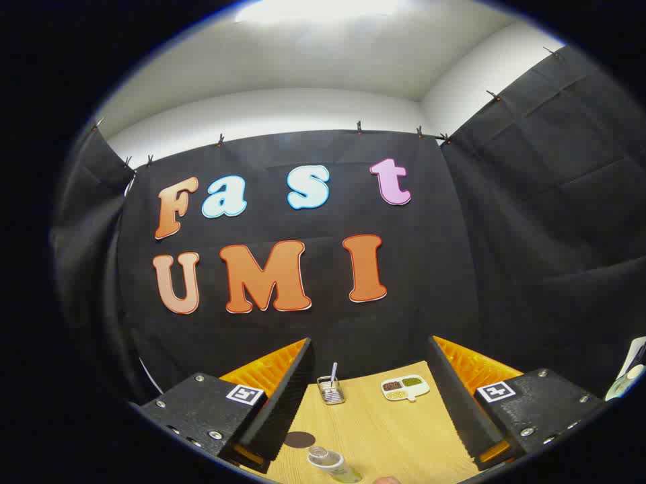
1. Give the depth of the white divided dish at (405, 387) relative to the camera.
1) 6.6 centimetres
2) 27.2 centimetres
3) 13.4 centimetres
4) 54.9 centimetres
4
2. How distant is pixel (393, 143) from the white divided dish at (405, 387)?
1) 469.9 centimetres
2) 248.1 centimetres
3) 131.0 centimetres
3
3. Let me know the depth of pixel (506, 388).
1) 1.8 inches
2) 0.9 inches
1
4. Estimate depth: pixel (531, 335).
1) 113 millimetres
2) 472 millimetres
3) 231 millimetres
2
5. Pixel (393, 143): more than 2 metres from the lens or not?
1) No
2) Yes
1
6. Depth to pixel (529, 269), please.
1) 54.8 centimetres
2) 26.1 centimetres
1
